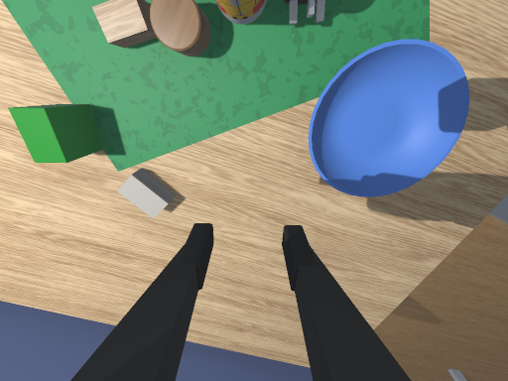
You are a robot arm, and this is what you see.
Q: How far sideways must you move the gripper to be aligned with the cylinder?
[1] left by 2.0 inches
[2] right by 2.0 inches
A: [1] left by 2.0 inches
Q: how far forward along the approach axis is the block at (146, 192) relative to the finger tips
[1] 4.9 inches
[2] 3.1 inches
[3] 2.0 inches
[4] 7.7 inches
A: [1] 4.9 inches
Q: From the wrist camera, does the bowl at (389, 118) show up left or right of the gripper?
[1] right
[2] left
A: [1] right
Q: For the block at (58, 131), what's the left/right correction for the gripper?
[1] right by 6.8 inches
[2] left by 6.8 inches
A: [2] left by 6.8 inches
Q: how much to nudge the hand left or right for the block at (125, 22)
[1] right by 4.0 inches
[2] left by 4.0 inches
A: [2] left by 4.0 inches
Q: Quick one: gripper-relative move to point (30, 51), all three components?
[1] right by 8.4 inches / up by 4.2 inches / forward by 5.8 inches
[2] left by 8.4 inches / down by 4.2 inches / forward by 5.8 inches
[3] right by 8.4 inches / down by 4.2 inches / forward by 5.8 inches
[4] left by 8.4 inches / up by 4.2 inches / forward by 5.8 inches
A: [4] left by 8.4 inches / up by 4.2 inches / forward by 5.8 inches
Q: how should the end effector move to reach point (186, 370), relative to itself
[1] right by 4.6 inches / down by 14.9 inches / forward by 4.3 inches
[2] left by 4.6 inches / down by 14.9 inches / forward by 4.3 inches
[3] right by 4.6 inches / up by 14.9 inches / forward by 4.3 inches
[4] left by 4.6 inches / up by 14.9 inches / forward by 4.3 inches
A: [2] left by 4.6 inches / down by 14.9 inches / forward by 4.3 inches
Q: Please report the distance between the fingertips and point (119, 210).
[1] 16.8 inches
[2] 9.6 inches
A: [2] 9.6 inches
